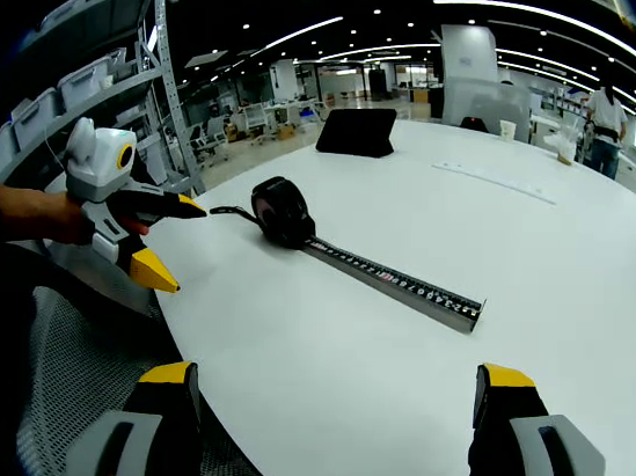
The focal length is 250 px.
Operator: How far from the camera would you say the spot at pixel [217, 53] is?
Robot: 3.66 m.
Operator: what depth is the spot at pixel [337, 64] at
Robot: 4.76 m.
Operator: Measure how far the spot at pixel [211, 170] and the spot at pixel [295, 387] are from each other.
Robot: 3.66 m.
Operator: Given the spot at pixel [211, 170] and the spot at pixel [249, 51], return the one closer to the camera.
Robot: The spot at pixel [211, 170].
